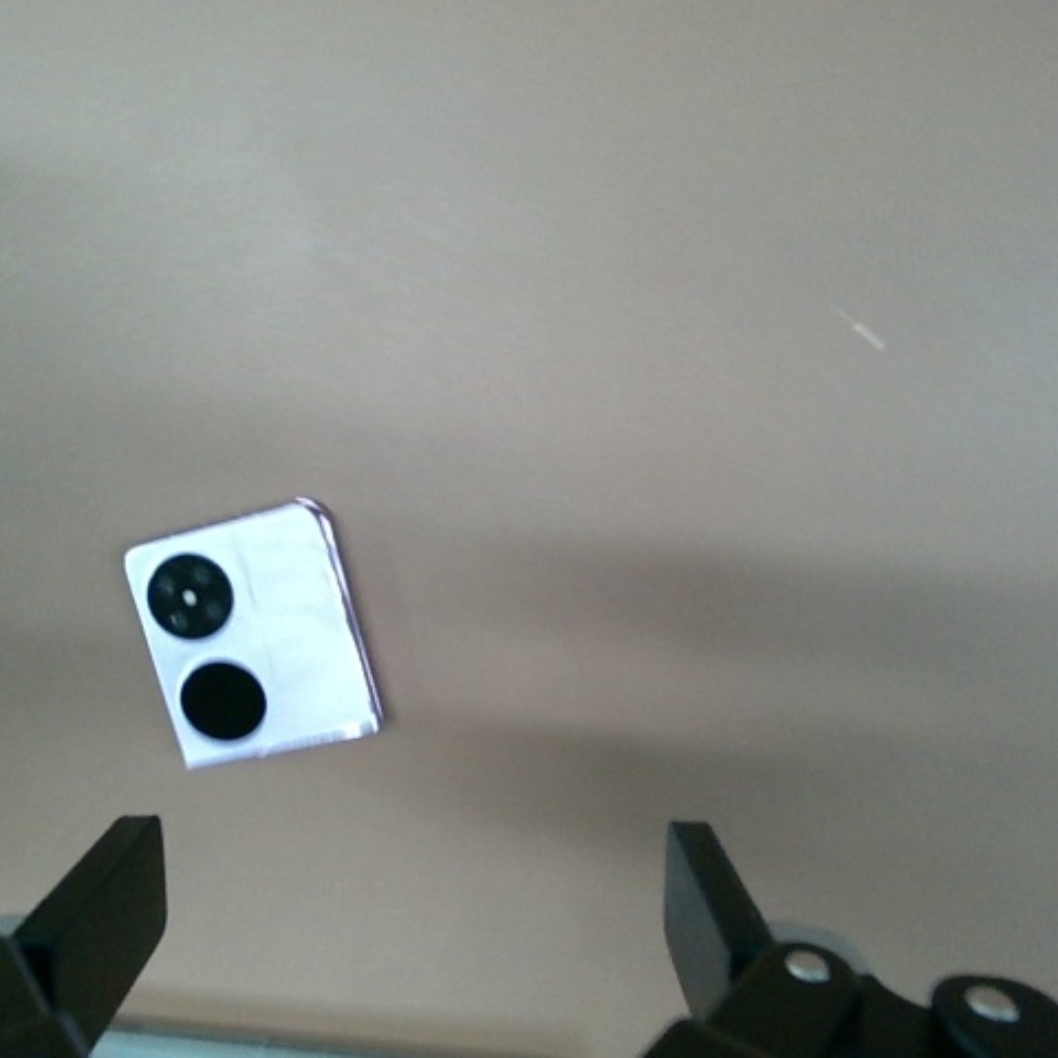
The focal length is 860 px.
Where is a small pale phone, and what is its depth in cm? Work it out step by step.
Position in the image: (245, 611)
Edges: (221, 523), (286, 750)
Size in pixels = sqrt((286 - 221)^2 + (750 - 523)^2) = 236 px
Physical size: about 8.5 cm
Depth = focal length * physical size / size in pixels = 860 * 8.5 / 236 = 31.0 cm
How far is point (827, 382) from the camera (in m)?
0.291
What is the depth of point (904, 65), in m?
0.275
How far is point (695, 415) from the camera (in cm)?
29.6
